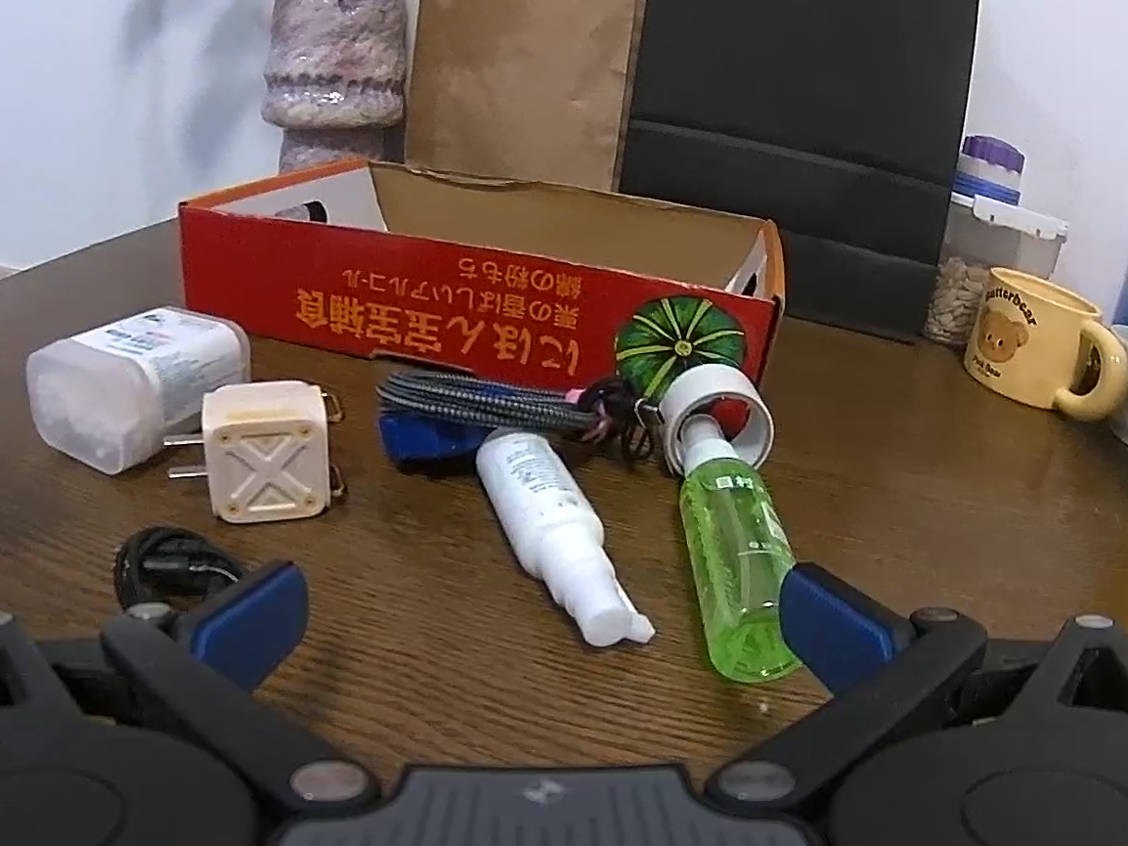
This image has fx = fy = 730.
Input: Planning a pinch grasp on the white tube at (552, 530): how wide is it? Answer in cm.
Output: 2.8 centimetres
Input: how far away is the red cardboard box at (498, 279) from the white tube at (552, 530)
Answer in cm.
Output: 14.9 centimetres
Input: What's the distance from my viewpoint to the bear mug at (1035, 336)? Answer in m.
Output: 0.412 metres
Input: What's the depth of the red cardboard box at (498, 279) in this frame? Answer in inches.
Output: 13.0 inches
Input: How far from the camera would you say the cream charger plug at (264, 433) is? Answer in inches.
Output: 8.9 inches
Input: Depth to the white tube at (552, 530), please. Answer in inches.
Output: 8.5 inches
